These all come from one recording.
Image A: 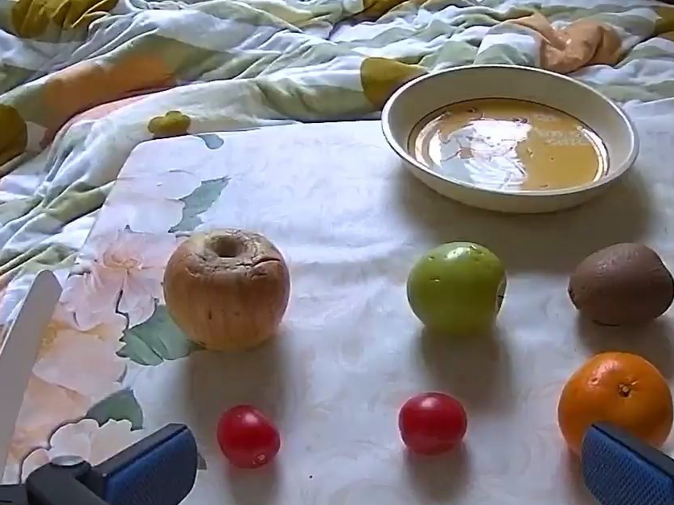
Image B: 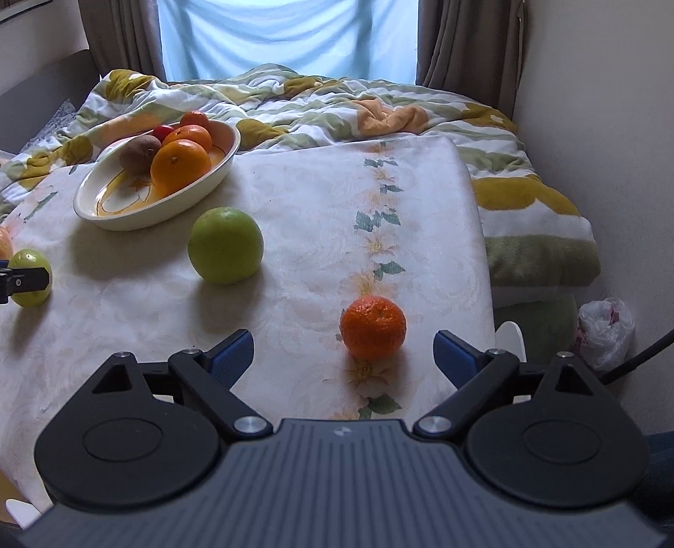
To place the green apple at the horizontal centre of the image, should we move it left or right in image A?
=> left
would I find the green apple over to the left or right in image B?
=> left
